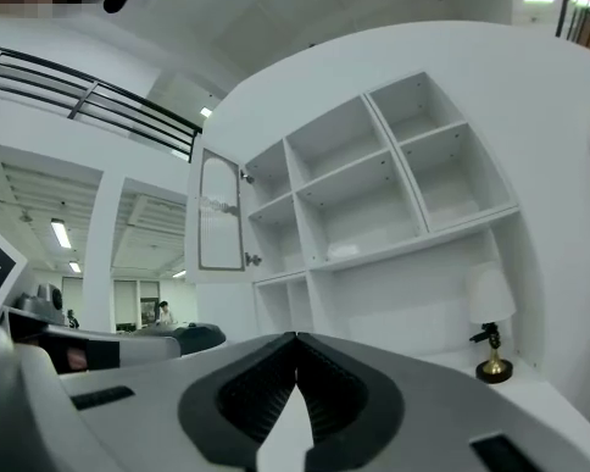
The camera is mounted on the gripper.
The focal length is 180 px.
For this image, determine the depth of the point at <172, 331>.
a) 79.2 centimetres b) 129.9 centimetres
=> a
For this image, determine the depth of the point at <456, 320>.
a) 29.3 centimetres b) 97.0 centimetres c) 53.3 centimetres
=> c
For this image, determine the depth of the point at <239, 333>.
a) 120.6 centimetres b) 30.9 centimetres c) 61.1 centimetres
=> a
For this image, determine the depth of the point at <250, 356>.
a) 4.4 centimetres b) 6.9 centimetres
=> b
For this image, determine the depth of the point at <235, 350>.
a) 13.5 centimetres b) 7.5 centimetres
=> b
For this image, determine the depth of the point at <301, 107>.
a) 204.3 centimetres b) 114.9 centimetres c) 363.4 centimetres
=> b
